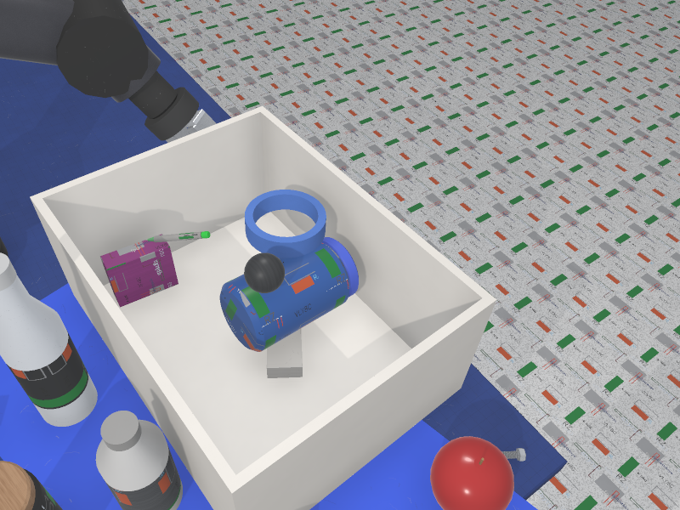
depth of the pen @ (180,236) relative to the ball @ (264,273), how much more
10 cm.
distance camera the box @ (139,270)
Looks like 72 cm.
From the camera, how far is point (438,236)?
Point (438,236) sits about 206 cm away.
